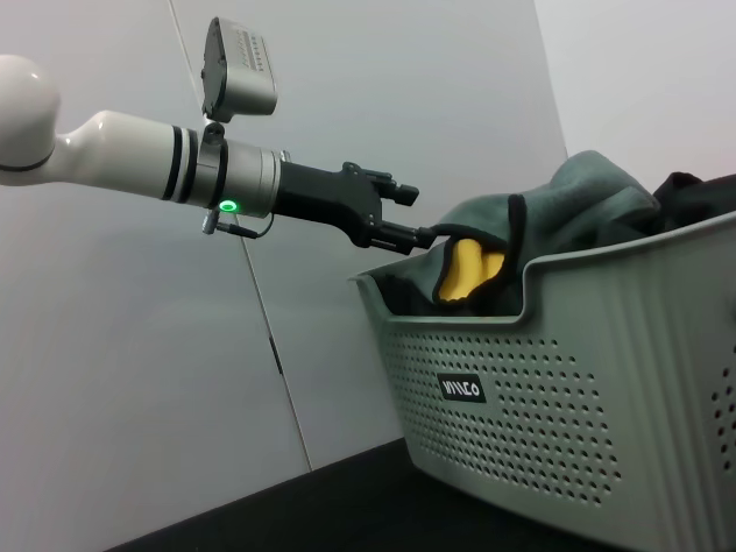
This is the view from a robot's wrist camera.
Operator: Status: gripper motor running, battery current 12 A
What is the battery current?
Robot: 12 A
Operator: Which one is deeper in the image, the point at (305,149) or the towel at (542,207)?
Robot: The point at (305,149)
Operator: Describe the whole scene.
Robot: A robot arm with a camera mounted on it extends from the left, its black gripper at the edge of a perforated grey-green basket. The basket holds dark and grey-green fabric with a patch of yellow showing. It sits on a dark surface in front of pale wall panels.
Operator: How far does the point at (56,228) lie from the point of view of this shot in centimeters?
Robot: 68.2 centimetres
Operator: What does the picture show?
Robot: A white and silver robot arm with a black gripper reaches toward fabric in a grey-green plastic basket.
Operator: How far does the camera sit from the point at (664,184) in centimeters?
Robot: 58.7 centimetres
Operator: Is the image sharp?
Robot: It is a little soft and grainy, but the main objects are clear.
